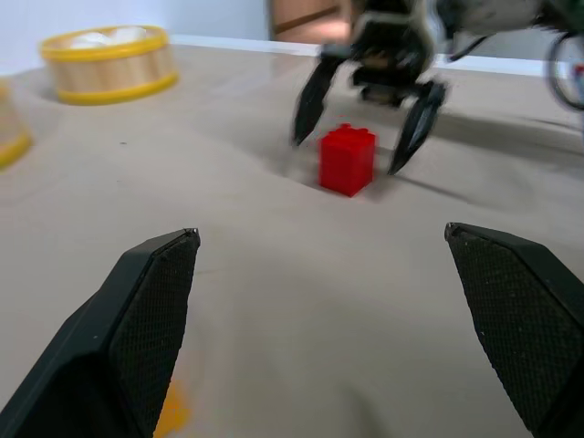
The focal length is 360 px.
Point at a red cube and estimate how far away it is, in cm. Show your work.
Position in the image: (348, 148)
Opposite edges: (343, 194), (350, 124)
Apparent span = sqrt((350 - 343)**2 + (194 - 124)**2) = 70 px
Actual span ~ 4.9 cm
Distance = focal length * actual span / apparent span = 360 * 4.9 / 70 = 25.2 cm
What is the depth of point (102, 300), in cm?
6.4
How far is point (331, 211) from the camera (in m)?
0.24
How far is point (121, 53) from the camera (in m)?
0.43
